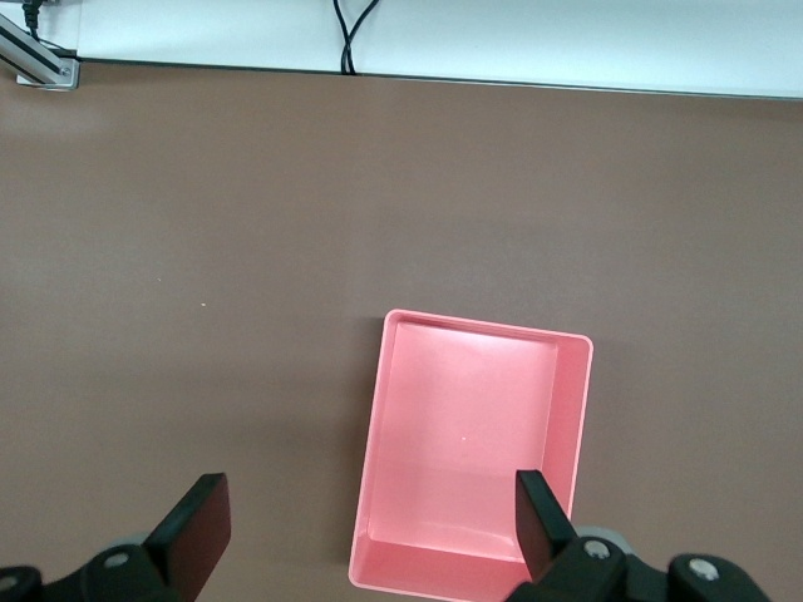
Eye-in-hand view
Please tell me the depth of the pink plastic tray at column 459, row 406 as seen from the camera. 648mm
